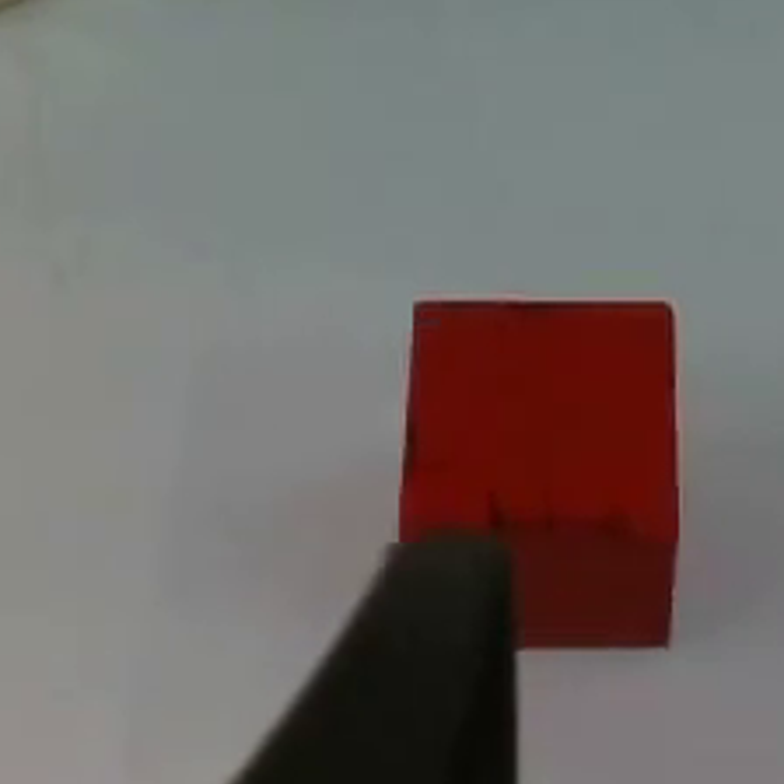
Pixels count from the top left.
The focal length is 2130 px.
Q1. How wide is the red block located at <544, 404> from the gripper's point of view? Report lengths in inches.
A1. ~1.9 in.

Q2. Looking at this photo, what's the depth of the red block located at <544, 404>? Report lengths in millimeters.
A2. ~385 mm.

